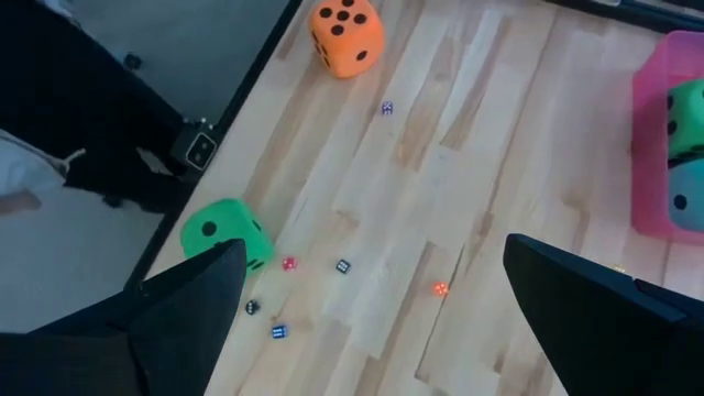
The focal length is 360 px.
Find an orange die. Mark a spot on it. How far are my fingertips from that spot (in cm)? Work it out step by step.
Where the fingertips would meet: pixel (384, 256), depth: about 10.9 cm
Orange die: pixel (345, 22), depth: about 45.8 cm
Ahead = object depth - fingertip depth = 45.8 - 10.9 = 34.9 cm
Right of the fingertips: about -1.5 cm
Down from the fingertips: about -24.0 cm
Total distance = sqrt(ahead^2 + right^2 + down^2) = sqrt(34.9^2 + (-1.5)^2 + (-24.0)^2) = 42.4 cm
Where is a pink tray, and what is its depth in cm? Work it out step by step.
Location: (668, 62)
Edges: (667, 35), (667, 239)
Size in pixels = 239 - 35 = 204 px
True size: about 24.5 cm
Depth = focal length * true size / size in pixels = 360 * 24.5 / 204 = 43.2 cm
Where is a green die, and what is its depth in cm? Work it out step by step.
Location: (685, 98)
Edges: (685, 83), (685, 156)
Size in pixels = 156 - 83 = 73 px
True size: about 8.4 cm
Depth = focal length * true size / size in pixels = 360 * 8.4 / 73 = 41.4 cm
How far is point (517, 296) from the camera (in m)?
0.103
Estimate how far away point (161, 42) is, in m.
1.587
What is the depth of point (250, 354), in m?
0.434
